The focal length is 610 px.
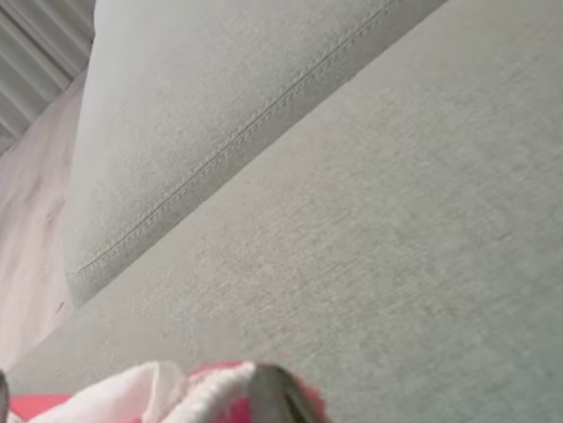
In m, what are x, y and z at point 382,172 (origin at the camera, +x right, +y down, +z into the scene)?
(0.035, -0.013, 0.245)

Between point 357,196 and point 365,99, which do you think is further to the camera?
point 365,99

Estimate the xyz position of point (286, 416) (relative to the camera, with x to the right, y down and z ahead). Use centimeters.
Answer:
(0.1, 3.1, 9.3)

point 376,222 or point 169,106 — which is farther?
point 169,106

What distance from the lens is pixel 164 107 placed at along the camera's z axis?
0.577 meters

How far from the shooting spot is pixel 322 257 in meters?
0.226

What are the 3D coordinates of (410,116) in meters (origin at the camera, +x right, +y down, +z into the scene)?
(0.047, -0.034, 0.265)

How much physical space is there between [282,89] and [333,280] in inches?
12.08

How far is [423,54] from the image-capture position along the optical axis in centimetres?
31.1

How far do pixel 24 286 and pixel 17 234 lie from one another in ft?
1.641

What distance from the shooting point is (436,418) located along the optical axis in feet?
0.502

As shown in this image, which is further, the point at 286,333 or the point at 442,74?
the point at 442,74

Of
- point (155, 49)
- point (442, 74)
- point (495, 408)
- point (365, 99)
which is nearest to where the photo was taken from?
point (495, 408)

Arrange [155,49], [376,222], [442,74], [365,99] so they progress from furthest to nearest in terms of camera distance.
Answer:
1. [155,49]
2. [365,99]
3. [442,74]
4. [376,222]

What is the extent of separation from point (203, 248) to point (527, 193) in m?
0.149

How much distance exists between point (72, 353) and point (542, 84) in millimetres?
237

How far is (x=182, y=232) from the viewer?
344 mm

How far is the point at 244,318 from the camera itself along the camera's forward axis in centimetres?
22.6

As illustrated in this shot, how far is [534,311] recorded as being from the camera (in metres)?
0.162

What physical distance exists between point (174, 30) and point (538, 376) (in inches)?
26.23

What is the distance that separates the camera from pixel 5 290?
1.797 metres

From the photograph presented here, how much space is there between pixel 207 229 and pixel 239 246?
46mm

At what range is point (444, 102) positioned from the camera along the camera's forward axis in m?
0.258
